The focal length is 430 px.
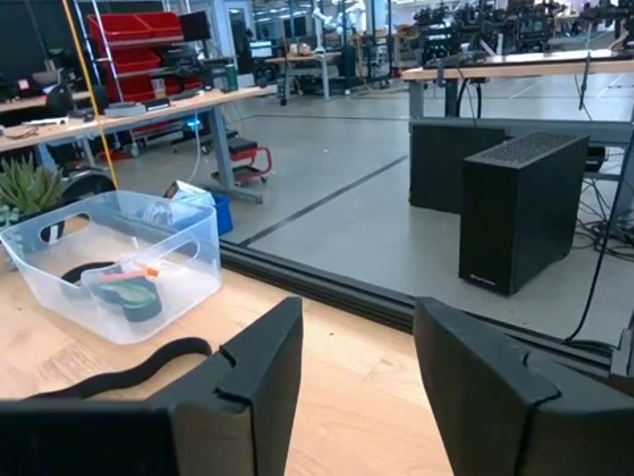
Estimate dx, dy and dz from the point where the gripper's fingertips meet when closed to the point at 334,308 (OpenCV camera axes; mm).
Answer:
(6, 44, 272)

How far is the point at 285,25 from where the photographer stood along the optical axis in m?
4.841

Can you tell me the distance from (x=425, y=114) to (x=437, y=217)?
0.830 metres

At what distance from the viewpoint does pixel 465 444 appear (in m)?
0.078

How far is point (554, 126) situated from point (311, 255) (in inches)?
51.94

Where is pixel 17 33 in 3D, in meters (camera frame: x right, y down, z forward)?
(-2.534, -1.727, 3.584)

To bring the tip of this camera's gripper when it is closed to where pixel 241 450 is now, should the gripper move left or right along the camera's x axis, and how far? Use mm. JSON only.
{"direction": "left", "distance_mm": 20}

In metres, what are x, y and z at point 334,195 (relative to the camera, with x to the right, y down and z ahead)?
(0.124, -0.302, 3.021)

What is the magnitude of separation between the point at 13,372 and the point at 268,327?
0.366m

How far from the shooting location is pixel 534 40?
7.962ft

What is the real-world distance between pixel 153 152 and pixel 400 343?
4411 mm

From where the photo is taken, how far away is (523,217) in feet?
5.314

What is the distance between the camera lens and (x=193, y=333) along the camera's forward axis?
36.8 centimetres

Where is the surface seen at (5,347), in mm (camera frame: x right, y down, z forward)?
(-281, 98, 381)

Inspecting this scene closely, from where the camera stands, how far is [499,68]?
6.356 feet

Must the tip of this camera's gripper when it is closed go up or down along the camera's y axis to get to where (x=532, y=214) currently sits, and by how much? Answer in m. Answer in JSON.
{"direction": "up", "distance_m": 0.109}

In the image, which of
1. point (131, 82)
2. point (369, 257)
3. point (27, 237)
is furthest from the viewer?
point (131, 82)

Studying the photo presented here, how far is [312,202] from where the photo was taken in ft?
9.632

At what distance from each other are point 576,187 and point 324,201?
1531 millimetres

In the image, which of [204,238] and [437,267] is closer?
[204,238]

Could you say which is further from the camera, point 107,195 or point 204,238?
point 107,195

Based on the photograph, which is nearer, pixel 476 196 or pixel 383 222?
pixel 476 196

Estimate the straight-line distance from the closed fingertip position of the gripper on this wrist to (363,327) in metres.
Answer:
0.251

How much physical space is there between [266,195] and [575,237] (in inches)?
78.63

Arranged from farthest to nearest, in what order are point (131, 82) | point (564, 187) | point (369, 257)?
point (131, 82)
point (369, 257)
point (564, 187)

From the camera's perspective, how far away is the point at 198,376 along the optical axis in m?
0.065

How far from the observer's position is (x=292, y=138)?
469.6 cm
